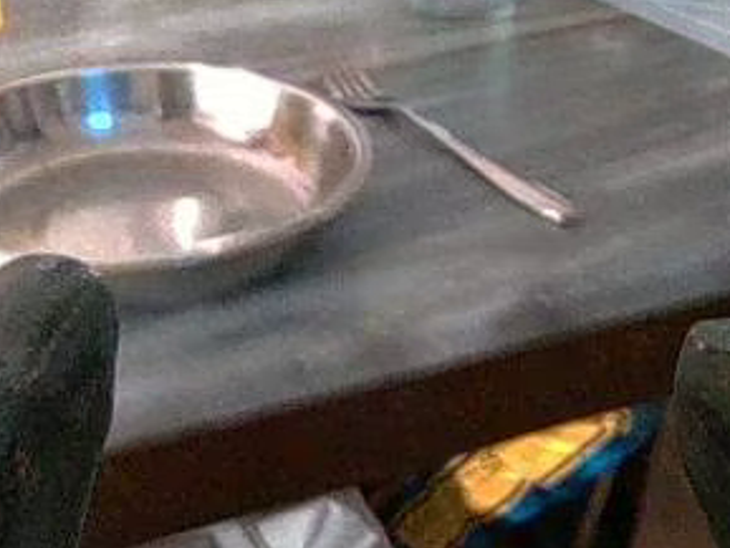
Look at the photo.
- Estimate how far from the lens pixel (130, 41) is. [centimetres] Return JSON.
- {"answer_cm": 54.1}
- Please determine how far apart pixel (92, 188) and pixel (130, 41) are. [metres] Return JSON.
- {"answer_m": 0.210}
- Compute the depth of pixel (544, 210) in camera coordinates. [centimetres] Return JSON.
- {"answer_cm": 37.7}
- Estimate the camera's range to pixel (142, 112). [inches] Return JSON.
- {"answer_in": 15.6}
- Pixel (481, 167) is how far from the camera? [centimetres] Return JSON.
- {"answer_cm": 40.4}
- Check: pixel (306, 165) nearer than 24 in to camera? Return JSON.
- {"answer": true}
